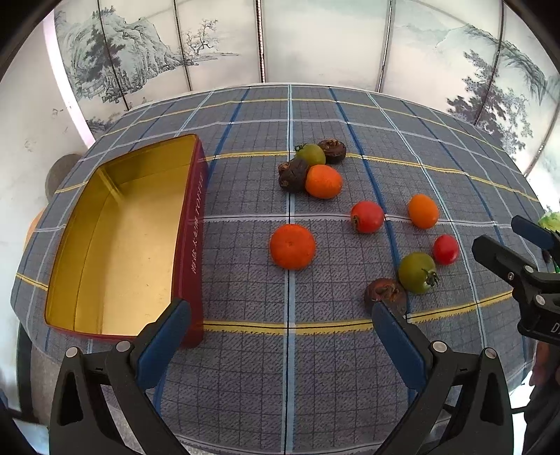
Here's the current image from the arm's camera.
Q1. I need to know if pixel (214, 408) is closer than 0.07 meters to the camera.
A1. No.

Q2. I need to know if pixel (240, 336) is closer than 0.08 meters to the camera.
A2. No.

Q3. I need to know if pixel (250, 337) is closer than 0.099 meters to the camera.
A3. No.

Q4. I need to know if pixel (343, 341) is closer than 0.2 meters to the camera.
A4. Yes.

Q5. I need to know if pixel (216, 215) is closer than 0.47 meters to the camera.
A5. Yes.

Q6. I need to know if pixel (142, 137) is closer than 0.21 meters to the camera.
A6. No.

